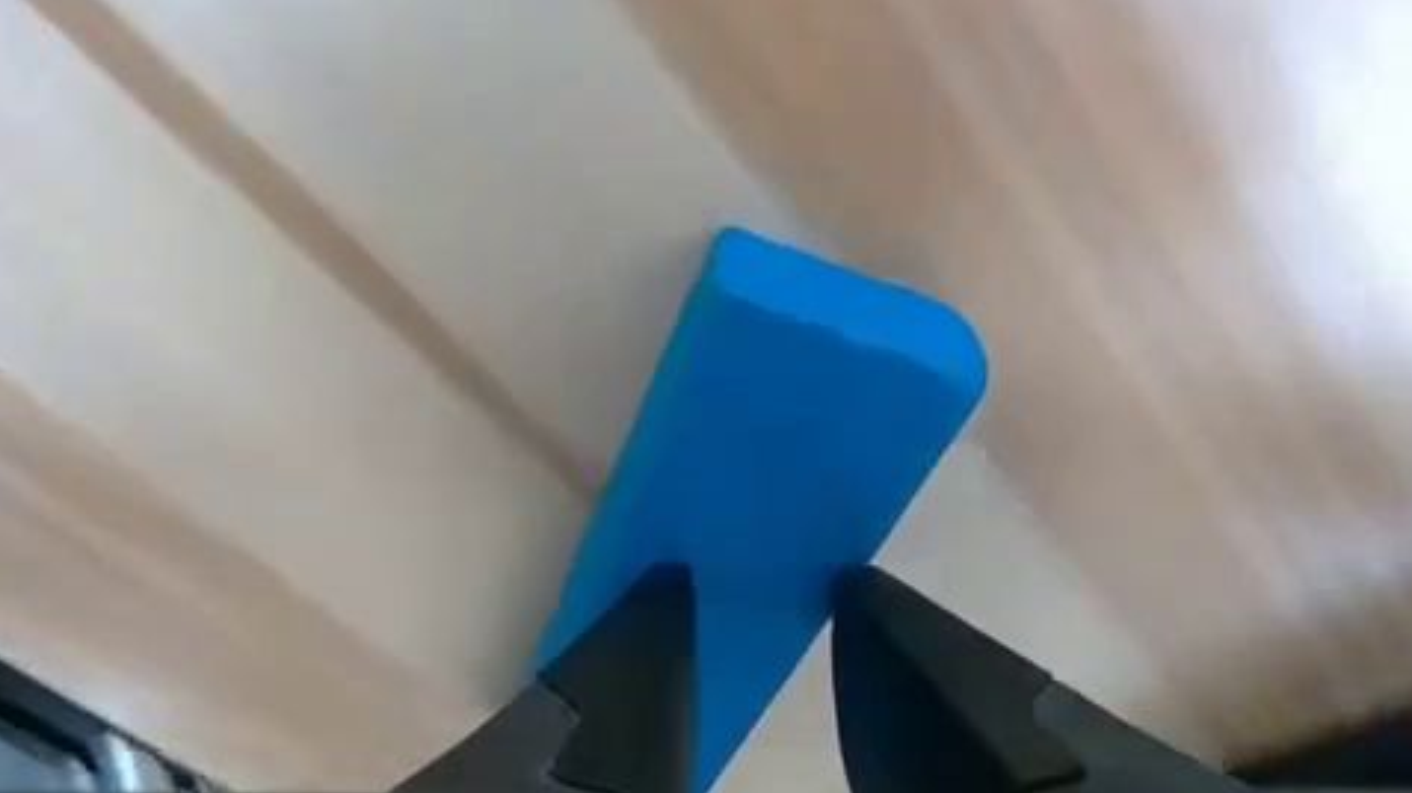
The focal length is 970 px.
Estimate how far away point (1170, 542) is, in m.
0.11
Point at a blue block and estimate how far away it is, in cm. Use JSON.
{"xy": [821, 374], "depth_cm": 8.6}
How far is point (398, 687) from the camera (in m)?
0.14
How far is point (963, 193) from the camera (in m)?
0.09
